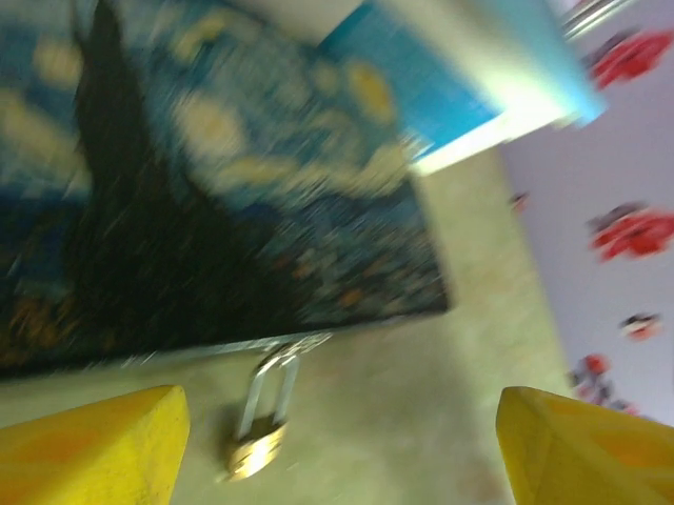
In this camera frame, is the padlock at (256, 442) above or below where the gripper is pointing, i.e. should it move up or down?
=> Down.
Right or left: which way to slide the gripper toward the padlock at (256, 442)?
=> Left.
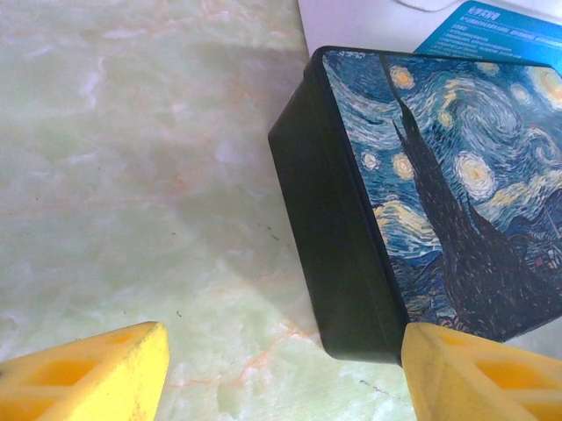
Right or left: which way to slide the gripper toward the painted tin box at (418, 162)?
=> Right.
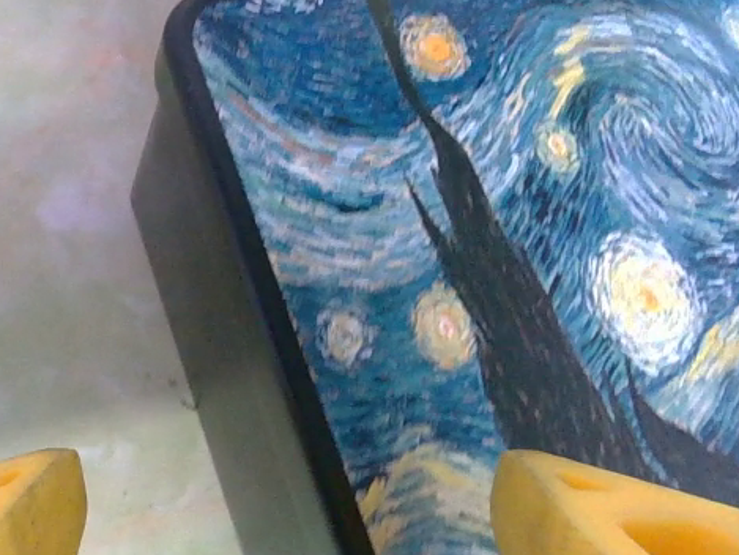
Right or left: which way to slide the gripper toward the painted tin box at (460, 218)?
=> Right.
